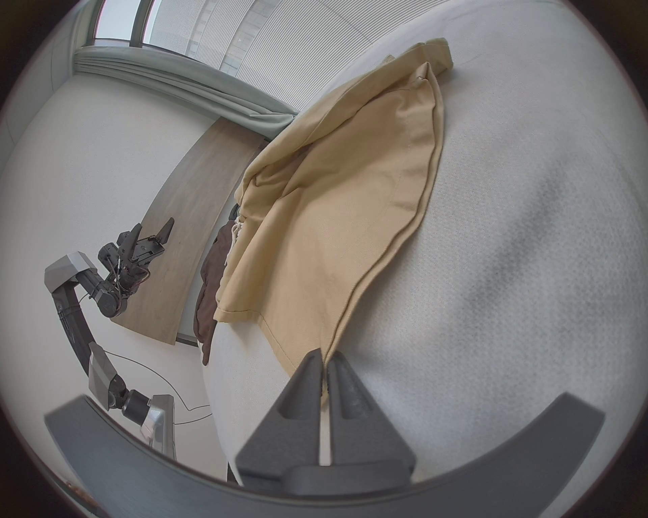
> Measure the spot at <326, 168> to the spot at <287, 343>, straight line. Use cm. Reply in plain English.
The distance from the spot at <326, 168> to the spot at <287, 343> is 15.3 cm.
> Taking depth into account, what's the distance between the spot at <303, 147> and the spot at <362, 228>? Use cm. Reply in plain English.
The distance of the spot at <303, 147> from the spot at <362, 228> is about 11.8 cm.
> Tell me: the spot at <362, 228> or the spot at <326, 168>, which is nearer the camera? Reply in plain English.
Comparing the spot at <362, 228> with the spot at <326, 168>, the nearer to the camera is the spot at <362, 228>.
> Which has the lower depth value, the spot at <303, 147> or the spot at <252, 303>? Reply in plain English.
In the comparison between the spot at <303, 147> and the spot at <252, 303>, the closer to the camera is the spot at <303, 147>.
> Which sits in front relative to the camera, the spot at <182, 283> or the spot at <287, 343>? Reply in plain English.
From the camera's viewpoint, the closer of the spot at <182, 283> and the spot at <287, 343> is the spot at <287, 343>.
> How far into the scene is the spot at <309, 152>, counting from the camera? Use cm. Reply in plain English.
In this image, the depth of the spot at <309, 152> is roughly 15.4 cm.
